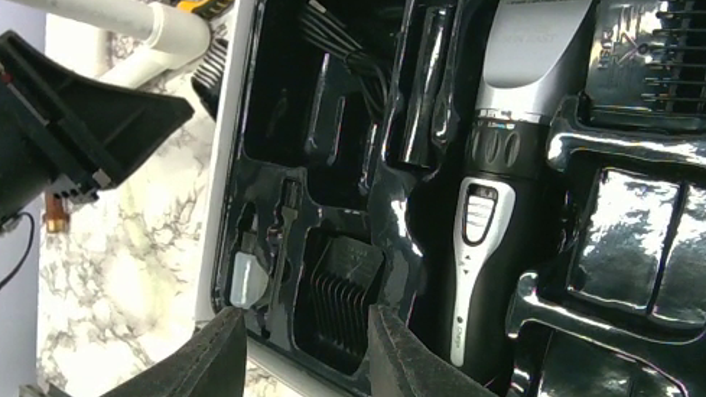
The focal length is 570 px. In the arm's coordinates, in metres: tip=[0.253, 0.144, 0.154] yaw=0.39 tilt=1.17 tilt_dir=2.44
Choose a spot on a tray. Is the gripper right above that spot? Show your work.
Tray: at (643, 254)
Spot straight below the gripper: (495, 306)
Gap right in the picture: about 0.051 m
Gap up in the picture: about 0.017 m
Picture right, in the arm's axes = (cos(yaw), sin(yaw)) = (cos(0.39), sin(0.39)) = (0.925, 0.380)
Picture up, in the arm's axes = (-sin(yaw), cos(yaw)) = (-0.380, 0.925)
Move = gap right * picture right + gap up * picture up = 0.051 * (0.925, 0.380) + 0.017 * (-0.380, 0.925) = (0.041, 0.035) m
New position = tip + move = (0.253, 0.144) + (0.041, 0.035) = (0.294, 0.179) m
Distance to move = sqrt(0.041^2 + 0.035^2) = 0.054 m
Lined up (within 0.02 m)? 0.054 >= 0.02, so no
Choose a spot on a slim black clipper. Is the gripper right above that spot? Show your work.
Slim black clipper: at (498, 181)
Spot straight below the gripper: (495, 306)
Gap right in the picture: about 0.007 m
Gap up in the picture: about 0.046 m
Picture right, in the arm's axes = (cos(yaw), sin(yaw)) = (cos(0.39), sin(0.39)) = (0.925, 0.380)
Picture up, in the arm's axes = (-sin(yaw), cos(yaw)) = (-0.380, 0.925)
Move = gap right * picture right + gap up * picture up = 0.007 * (0.925, 0.380) + 0.046 * (-0.380, 0.925) = (-0.011, 0.045) m
New position = tip + move = (0.253, 0.144) + (-0.011, 0.045) = (0.242, 0.189) m
Distance to move = sqrt((-0.011)^2 + 0.045^2) = 0.046 m
Lined up (within 0.02 m)? 0.046 >= 0.02, so no
